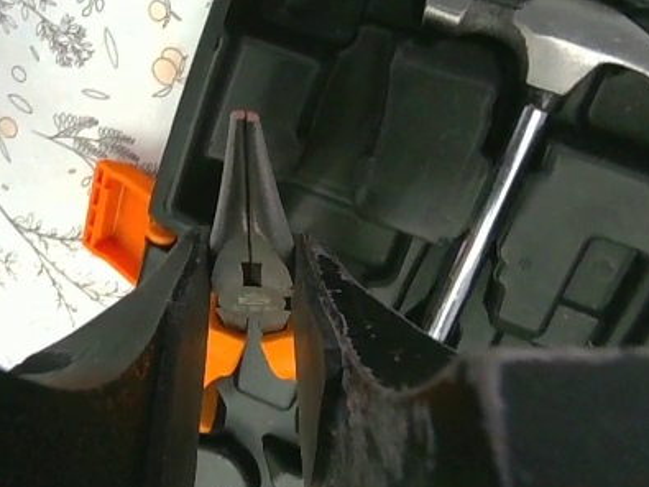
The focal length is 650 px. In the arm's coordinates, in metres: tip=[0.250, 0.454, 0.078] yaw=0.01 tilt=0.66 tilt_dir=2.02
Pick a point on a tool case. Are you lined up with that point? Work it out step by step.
Tool case: pixel (638, 229)
Spot straight below the gripper: (252, 244)
Gap right in the image ≈ 0.089 m
Gap up in the image ≈ -0.003 m
Image right, in the arm's axes = (cos(yaw), sin(yaw)) = (cos(0.01), sin(0.01)) = (1.000, 0.010)
Image up, in the arm's axes = (-sin(yaw), cos(yaw)) = (-0.010, 1.000)
Move = gap right × image right + gap up × image up = 0.089 × (1.000, 0.010) + (-0.003) × (-0.010, 1.000) = (0.089, -0.002) m
Goal = tip + move = (0.250, 0.454) + (0.089, -0.002) = (0.339, 0.452) m
Distance to move = √(0.089² + (-0.002)²) = 0.089 m
Lined up (within 0.02 m)? 0.089 ≥ 0.02, so no
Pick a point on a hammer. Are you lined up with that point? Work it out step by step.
Hammer: pixel (566, 33)
Spot straight below the gripper: (252, 244)
Gap right in the image ≈ 0.065 m
Gap up in the image ≈ 0.046 m
Image right, in the arm's axes = (cos(yaw), sin(yaw)) = (cos(0.01), sin(0.01)) = (1.000, 0.010)
Image up, in the arm's axes = (-sin(yaw), cos(yaw)) = (-0.010, 1.000)
Move = gap right × image right + gap up × image up = 0.065 × (1.000, 0.010) + 0.046 × (-0.010, 1.000) = (0.065, 0.047) m
Goal = tip + move = (0.250, 0.454) + (0.065, 0.047) = (0.315, 0.501) m
Distance to move = √(0.065² + 0.047²) = 0.080 m
Lined up (within 0.02 m)? 0.080 ≥ 0.02, so no
